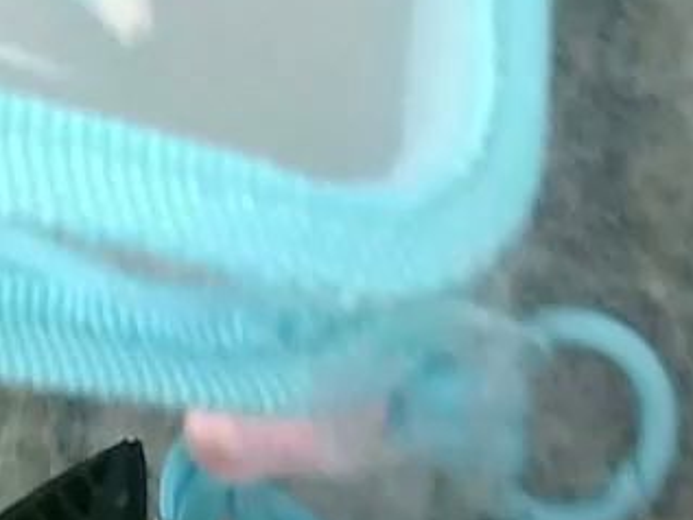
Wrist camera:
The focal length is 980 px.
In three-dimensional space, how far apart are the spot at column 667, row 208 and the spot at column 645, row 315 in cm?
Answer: About 1.8 cm.
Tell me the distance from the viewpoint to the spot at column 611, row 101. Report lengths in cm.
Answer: About 17.5 cm.
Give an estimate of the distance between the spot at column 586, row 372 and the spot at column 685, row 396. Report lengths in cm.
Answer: About 1.5 cm.
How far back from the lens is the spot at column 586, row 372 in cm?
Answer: About 16.4 cm.
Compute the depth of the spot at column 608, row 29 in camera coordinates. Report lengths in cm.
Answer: About 18.0 cm.
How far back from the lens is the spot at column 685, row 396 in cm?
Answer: About 16.4 cm.
